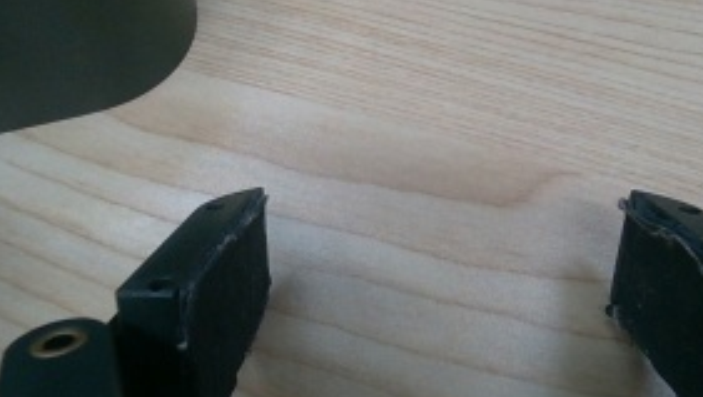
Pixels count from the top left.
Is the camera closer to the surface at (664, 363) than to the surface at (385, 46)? Yes
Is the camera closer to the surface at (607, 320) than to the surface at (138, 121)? Yes
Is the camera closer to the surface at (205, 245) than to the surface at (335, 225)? Yes
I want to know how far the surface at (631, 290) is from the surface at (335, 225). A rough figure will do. 0.06 m
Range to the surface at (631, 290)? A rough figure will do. 0.08 m
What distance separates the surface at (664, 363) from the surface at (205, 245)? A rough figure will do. 0.07 m
